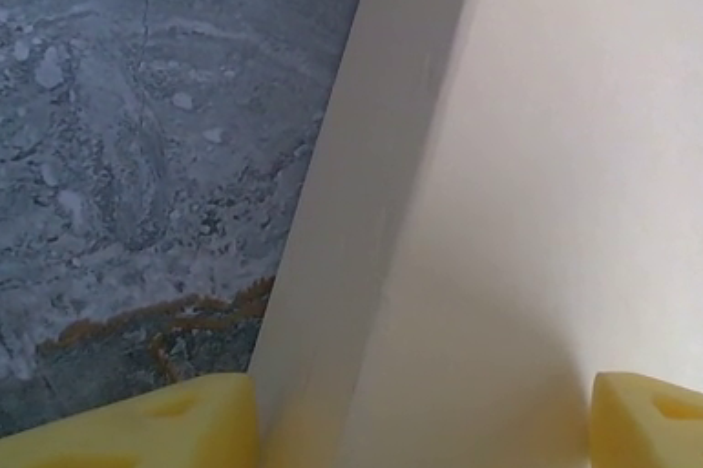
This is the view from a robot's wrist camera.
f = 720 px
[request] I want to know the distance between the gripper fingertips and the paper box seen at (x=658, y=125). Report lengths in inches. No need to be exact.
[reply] 2
